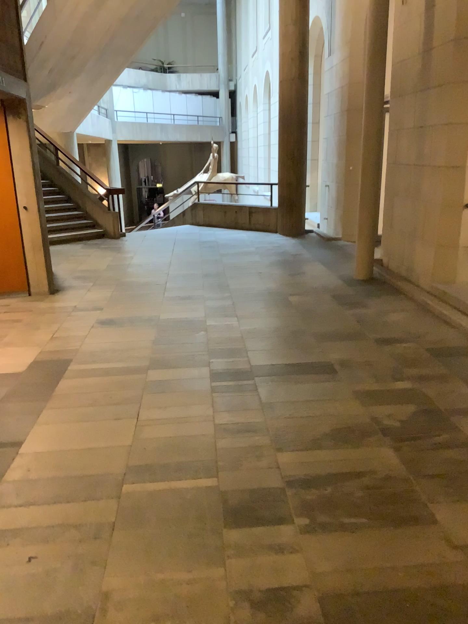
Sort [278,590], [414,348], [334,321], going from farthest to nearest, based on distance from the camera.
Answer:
1. [334,321]
2. [414,348]
3. [278,590]

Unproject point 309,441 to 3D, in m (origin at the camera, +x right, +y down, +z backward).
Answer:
(0.41, 0.73, -2.80)

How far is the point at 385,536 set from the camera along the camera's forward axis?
6.85 feet

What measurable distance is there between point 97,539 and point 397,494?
132 cm

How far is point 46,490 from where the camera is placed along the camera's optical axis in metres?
2.44

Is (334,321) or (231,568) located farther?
(334,321)

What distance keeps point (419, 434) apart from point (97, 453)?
1.74m

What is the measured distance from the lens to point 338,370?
3723 mm

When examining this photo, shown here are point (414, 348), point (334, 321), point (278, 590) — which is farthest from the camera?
point (334, 321)

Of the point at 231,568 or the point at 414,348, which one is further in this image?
the point at 414,348

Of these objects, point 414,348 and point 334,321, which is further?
point 334,321

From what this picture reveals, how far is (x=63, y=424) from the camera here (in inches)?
120

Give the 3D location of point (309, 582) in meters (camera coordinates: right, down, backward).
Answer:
(0.27, 1.00, -1.86)

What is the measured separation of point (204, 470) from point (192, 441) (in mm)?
291

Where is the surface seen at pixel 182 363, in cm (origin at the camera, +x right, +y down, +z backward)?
(-38, 44, -391)

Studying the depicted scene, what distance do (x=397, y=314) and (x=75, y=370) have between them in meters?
2.91

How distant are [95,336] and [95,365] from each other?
657 millimetres

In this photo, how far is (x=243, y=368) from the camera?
12.5 feet

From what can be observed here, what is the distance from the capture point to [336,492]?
237cm

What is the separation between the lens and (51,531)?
2156mm

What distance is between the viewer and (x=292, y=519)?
2193 mm

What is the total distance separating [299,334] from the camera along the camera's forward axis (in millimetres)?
4449

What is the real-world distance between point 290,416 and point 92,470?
1162 millimetres
